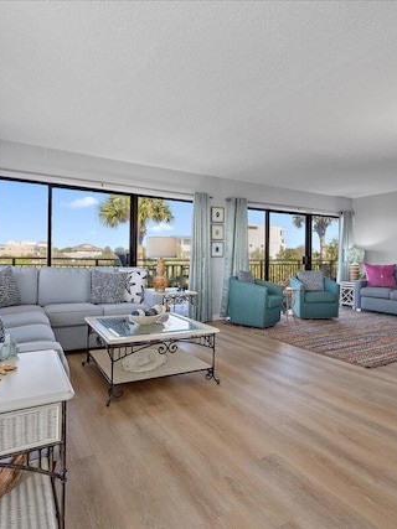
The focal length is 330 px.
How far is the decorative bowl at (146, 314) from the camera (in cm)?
277.3
